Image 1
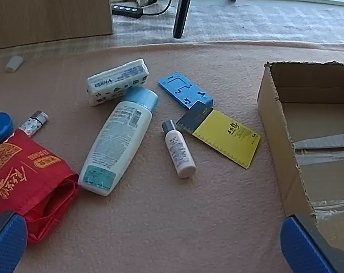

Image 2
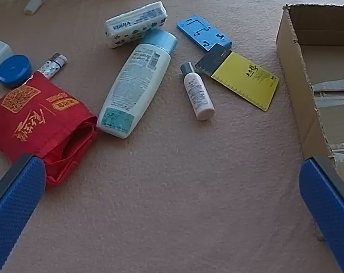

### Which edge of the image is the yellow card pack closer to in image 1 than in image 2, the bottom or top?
bottom

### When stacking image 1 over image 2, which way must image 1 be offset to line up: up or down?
up

